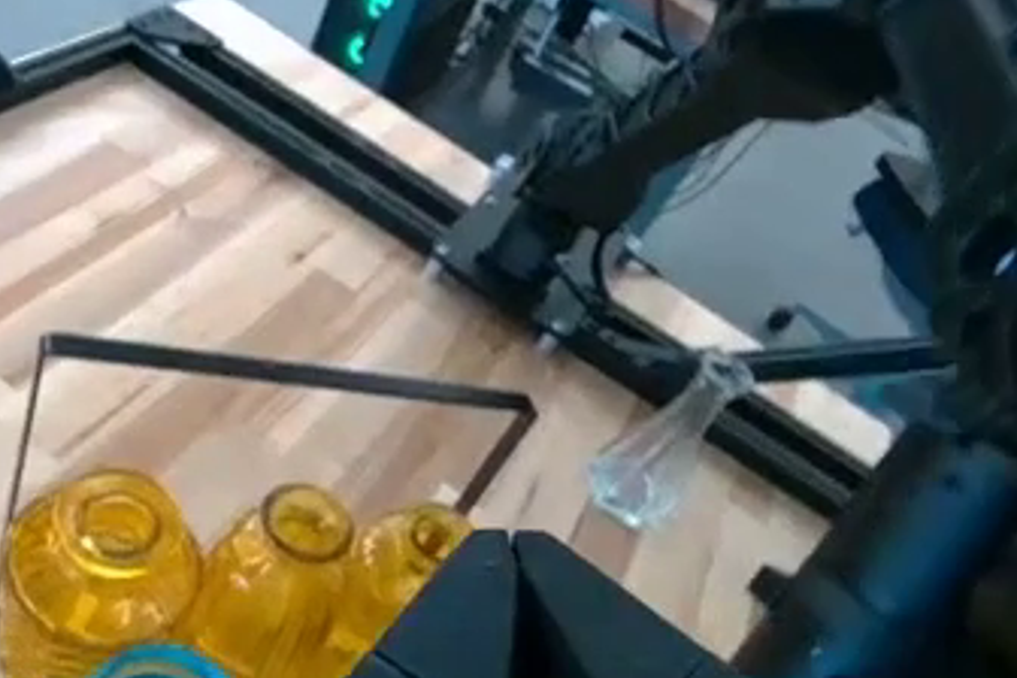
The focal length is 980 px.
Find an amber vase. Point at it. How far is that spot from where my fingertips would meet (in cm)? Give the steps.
Where the fingertips would meet: pixel (520, 575), depth ≈ 11.0 cm
Amber vase: pixel (104, 558), depth ≈ 34.0 cm
Ahead = object depth - fingertip depth = 34.0 - 11.0 = 23.0 cm
Right of the fingertips ≈ -12.3 cm
Down from the fingertips ≈ 3.4 cm
Total distance = √(ahead² + right² + down²) = √(23.0² + (-12.3)² + 3.4²) = 26.3 cm
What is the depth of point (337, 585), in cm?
36.7
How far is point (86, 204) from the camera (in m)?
0.672
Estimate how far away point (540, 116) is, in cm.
286.1
